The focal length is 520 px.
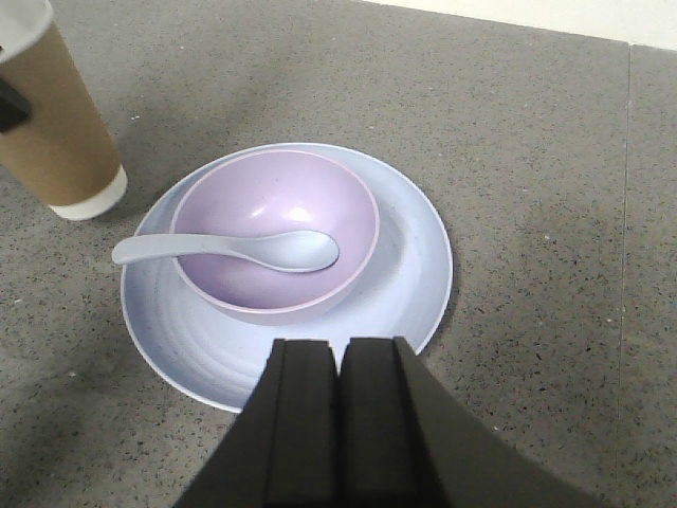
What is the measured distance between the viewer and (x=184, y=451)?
1.022 ft

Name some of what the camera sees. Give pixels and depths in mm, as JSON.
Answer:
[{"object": "brown kraft paper cup", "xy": [53, 127], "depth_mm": 307}, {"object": "speckled dark grey stone counter", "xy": [529, 127], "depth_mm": 479}, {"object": "round light blue plate", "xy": [413, 266], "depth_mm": 375}, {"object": "smooth lavender bowl", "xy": [266, 202], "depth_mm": 391}, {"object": "pale blue spoon", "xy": [227, 249], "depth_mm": 333}]

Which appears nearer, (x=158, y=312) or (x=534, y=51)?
(x=158, y=312)

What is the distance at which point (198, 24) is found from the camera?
0.603 meters

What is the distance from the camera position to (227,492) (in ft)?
0.223

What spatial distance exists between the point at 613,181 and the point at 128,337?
15.51 inches

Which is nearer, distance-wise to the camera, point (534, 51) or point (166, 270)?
point (166, 270)

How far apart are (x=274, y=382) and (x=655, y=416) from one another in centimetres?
31.0

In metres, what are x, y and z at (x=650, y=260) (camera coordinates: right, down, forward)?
(0.227, 0.018, 0.387)

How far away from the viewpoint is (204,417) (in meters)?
0.323

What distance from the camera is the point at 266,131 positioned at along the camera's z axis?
1.593 ft

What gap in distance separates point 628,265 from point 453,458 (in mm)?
369

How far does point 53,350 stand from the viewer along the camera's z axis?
1.167ft

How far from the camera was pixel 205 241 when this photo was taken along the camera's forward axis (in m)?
0.327

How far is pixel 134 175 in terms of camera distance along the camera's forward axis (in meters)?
0.457

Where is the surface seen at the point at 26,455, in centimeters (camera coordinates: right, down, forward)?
(-18.4, 13.0, 31.2)

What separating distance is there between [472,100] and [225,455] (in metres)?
0.481

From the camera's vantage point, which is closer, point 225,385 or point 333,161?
point 225,385
